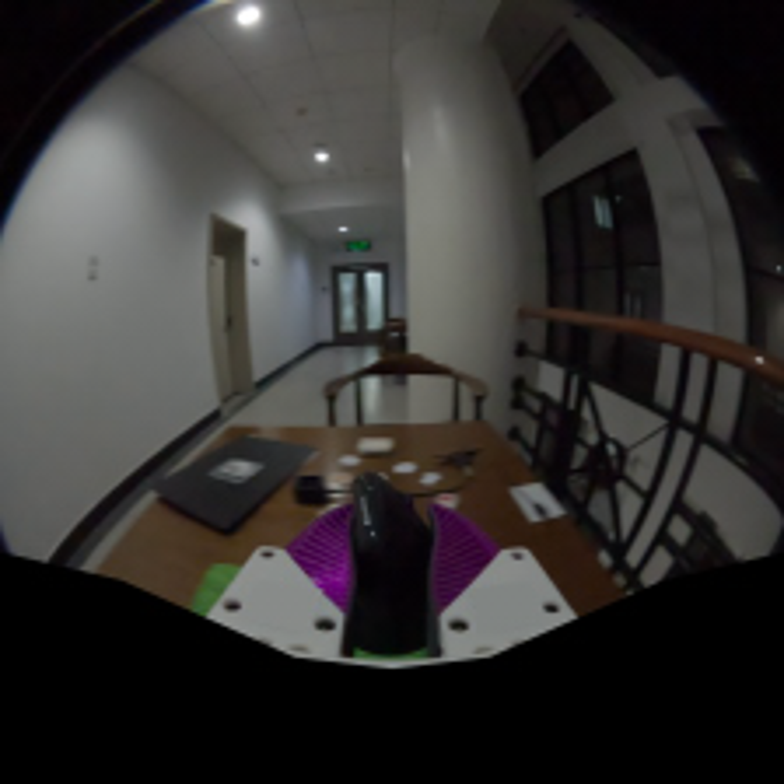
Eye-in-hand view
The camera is 301 millimetres above the table.
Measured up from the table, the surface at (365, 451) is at 0 millimetres.
